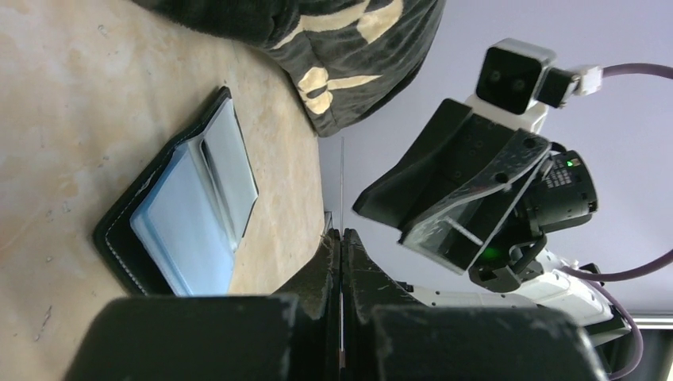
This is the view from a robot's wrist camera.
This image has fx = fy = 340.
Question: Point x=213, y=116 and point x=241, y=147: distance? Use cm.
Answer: They're about 5.0 cm apart.

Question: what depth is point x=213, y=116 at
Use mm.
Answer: It's roughly 222 mm from the lens.

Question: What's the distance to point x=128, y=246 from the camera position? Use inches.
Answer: It's about 5.8 in away.

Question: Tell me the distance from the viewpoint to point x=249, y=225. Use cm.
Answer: 30.8 cm from the camera.

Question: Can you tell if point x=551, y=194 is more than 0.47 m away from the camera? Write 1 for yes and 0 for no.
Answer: 0

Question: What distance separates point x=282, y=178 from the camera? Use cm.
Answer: It's roughly 42.7 cm from the lens.

